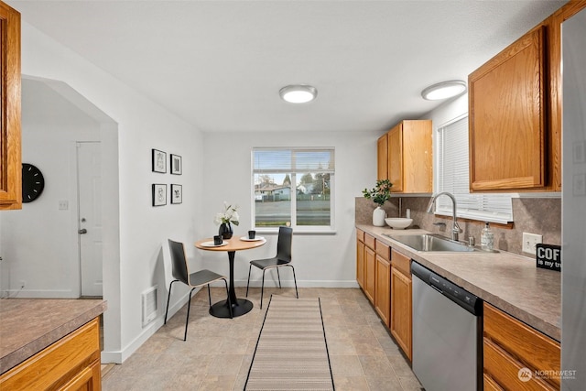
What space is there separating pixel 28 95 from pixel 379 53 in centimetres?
314

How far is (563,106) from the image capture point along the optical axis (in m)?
0.78

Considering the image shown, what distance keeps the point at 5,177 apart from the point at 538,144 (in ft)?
7.72

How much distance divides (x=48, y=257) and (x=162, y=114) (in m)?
2.44

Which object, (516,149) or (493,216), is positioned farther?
(493,216)

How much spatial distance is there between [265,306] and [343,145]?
247cm

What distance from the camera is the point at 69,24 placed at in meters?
1.48

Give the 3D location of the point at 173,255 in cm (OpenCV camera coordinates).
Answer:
(-122, 61, 277)

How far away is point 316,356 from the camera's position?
7.47ft

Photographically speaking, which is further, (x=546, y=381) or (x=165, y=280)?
(x=165, y=280)

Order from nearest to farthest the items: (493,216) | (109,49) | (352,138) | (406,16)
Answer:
(406,16) < (109,49) < (493,216) < (352,138)

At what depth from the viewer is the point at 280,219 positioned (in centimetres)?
421

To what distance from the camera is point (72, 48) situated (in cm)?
174

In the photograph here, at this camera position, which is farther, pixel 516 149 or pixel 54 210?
pixel 54 210

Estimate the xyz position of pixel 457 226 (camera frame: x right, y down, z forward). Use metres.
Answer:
(1.46, 0.28, 2.42)

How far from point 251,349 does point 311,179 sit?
2.48 meters

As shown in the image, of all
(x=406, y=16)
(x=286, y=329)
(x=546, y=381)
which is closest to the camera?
(x=546, y=381)

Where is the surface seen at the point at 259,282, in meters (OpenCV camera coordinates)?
(-0.50, 1.29, 4.05)

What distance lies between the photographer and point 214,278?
2.91 metres

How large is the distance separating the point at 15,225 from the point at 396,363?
15.2 ft

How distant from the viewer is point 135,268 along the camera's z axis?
242cm

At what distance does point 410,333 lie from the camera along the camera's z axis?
204 centimetres

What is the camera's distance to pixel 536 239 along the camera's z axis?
1.75 m
